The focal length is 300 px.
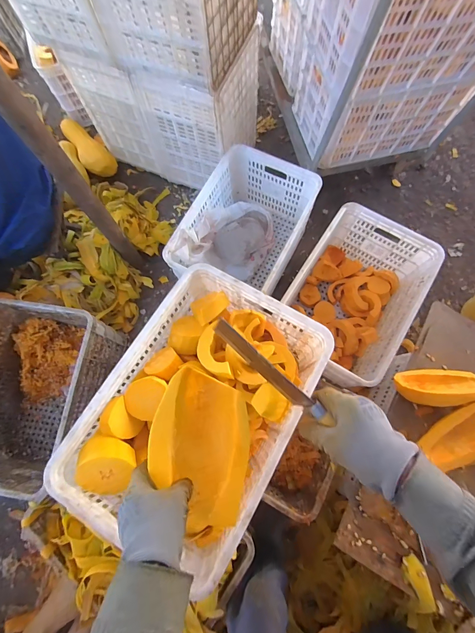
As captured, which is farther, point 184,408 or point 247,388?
point 247,388

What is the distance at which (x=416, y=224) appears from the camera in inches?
51.55

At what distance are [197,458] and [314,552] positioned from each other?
827 mm

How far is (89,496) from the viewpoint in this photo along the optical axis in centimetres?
57.9

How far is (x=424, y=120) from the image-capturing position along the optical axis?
1.049 metres

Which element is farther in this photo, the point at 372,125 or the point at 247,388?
the point at 372,125

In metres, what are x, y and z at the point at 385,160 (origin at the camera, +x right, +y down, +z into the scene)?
(0.605, -0.641, 1.228)

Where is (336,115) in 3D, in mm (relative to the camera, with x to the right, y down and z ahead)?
(295, -600, 894)

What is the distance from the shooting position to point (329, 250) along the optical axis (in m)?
1.240

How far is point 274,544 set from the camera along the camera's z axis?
94.7cm

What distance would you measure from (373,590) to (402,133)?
1516mm

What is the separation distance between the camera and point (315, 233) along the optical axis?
1.350 metres

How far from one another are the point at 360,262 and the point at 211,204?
0.644 m

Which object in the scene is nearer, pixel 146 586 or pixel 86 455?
pixel 146 586

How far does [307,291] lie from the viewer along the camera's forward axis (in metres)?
1.208

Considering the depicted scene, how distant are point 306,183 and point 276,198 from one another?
6.47 inches

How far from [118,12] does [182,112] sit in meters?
0.284

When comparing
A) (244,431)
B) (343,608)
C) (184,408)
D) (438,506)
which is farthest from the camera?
(343,608)

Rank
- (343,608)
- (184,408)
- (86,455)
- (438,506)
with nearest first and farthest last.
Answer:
(438,506)
(184,408)
(86,455)
(343,608)

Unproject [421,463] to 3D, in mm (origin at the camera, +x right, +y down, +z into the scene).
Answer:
(195, 157, 318)

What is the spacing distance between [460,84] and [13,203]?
1397 millimetres

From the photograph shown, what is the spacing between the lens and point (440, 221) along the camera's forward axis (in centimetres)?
130.8

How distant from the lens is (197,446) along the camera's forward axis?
456mm
